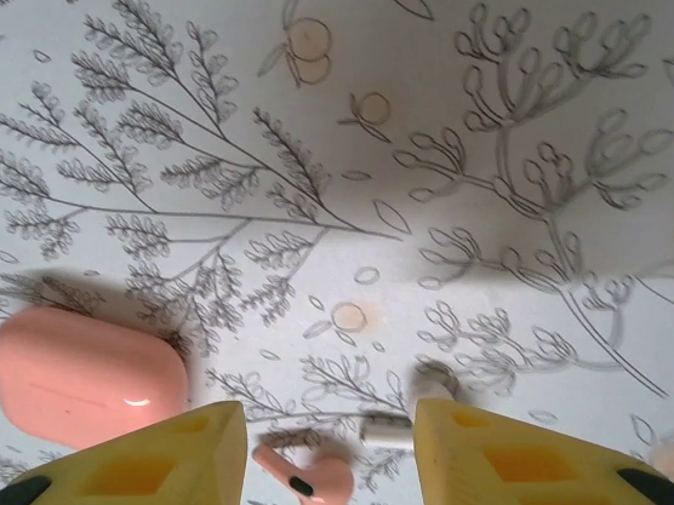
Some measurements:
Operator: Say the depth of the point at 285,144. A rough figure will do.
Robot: Depth: 11 centimeters.
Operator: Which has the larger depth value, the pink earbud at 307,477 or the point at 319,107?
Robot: I'd go with the pink earbud at 307,477.
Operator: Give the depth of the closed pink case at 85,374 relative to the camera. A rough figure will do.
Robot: Close to 13 centimeters.
